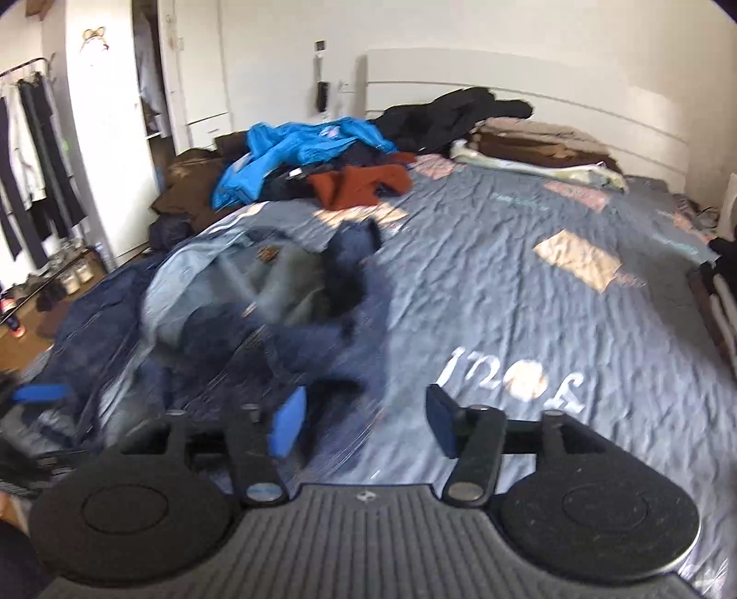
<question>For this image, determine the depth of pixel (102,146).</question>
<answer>Around 121.0cm.</answer>
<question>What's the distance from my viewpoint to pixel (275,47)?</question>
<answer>Around 157.7cm.</answer>
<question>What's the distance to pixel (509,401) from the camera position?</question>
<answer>Around 37.5cm.</answer>
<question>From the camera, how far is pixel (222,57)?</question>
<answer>Around 169.9cm.</answer>
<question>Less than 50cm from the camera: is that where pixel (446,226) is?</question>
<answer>No.</answer>
